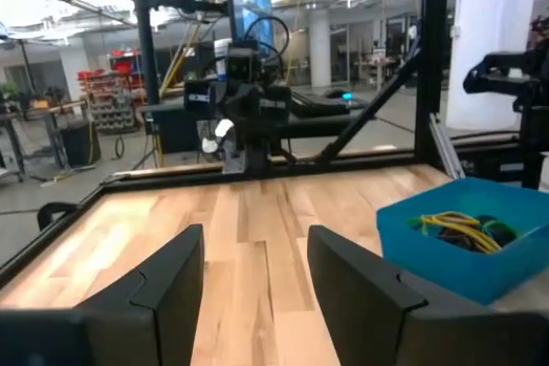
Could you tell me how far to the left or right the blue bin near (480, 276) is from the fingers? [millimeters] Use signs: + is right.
200
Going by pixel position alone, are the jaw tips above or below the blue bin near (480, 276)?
above
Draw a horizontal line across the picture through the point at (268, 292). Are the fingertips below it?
no
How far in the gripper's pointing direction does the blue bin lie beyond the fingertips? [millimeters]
138
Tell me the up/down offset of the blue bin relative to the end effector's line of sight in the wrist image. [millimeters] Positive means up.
-114
